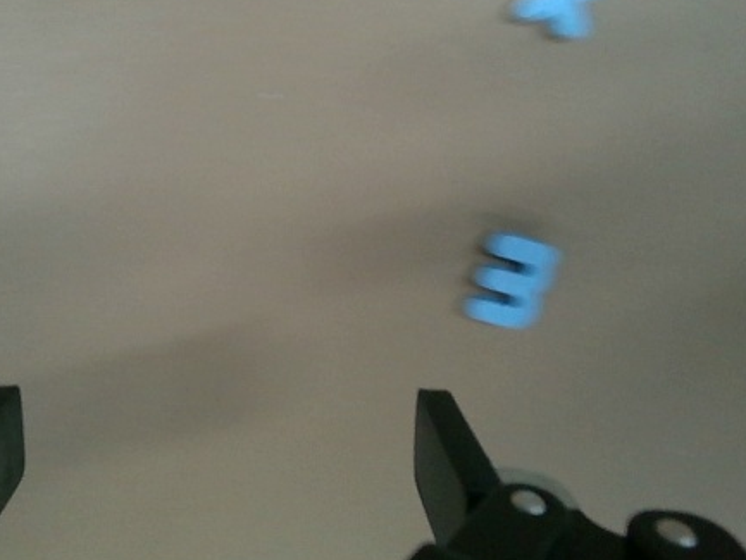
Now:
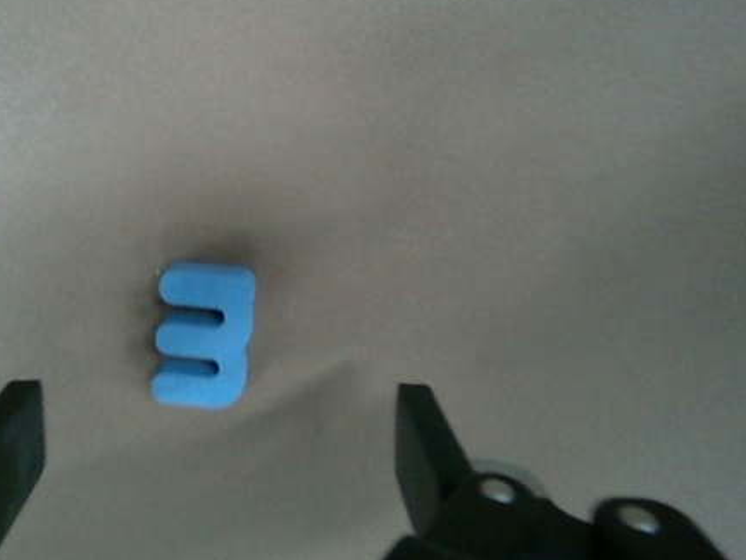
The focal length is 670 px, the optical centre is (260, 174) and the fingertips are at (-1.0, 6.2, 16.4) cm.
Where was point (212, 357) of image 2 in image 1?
[516, 293]
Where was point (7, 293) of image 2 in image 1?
[386, 233]
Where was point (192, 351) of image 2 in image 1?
[499, 287]
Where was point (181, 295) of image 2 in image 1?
[506, 251]
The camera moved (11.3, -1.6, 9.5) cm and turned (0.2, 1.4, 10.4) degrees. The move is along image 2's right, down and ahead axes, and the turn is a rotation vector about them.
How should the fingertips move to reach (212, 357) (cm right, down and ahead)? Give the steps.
Same point in image 1: (516, 293)
Lens distortion: small
Corrected for the turn = (516, 293) rotated by (-0.2, -1.4, -10.4) degrees = (515, 248)
Disparity in x = 515 − 212 = 303 px
Pixels from centre = 515 − 260 = 255 px
Depth = (focal length × move right − pixels from centre × move ahead) ÷ disparity = (670 × 11.3 − 255 × 9.5) ÷ 303 = (7571 − 2422.5) ÷ 303 = 5148.5 ÷ 303 = 17.0 cm
Right of the camera = (x − centre x) × depth ÷ focal length = (212 − 260) × 17.0 ÷ 670 = -1.2 cm
Down from the camera = (y − centre y) × depth ÷ focal length = (357 − 174) × 17.0 ÷ 670 = 4.6 cm
Offset = (right, down, depth) − fingertips = (-1.2, 4.6, 17.0) − (-1.0, 6.2, 16.4) = (-0.2, -1.6, 0.6) cm
If I closed now, would that point be between the fingertips? maybe
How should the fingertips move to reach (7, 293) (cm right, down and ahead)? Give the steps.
Same point in image 1: (386, 233)
Lens distortion: small
Corrected for the turn = (386, 233) rotated by (-0.2, -1.4, -10.4) degrees = (378, 213)
Disparity in x = 378 − 7 = 371 px
Pixels from centre = 378 − 260 = 118 px
Depth = (focal length × move right − pixels from centre × move ahead) ÷ disparity = (670 × 11.3 − 118 × 9.5) ÷ 371 = (7571 − 1121) ÷ 371 = 6450 ÷ 371 = 17.4 cm
Right of the camera = (x − centre x) × depth ÷ focal length = (7 − 260) × 17.4 ÷ 670 = -6.6 cm
Down from the camera = (y − centre y) × depth ÷ focal length = (293 − 174) × 17.4 ÷ 670 = 3.1 cm
Offset = (right, down, depth) − fingertips = (-6.6, 3.1, 17.4) − (-1.0, 6.2, 16.4) = (-5.6, -3.1, 1.0) cm
If I closed now, would that point be between the fingertips? no
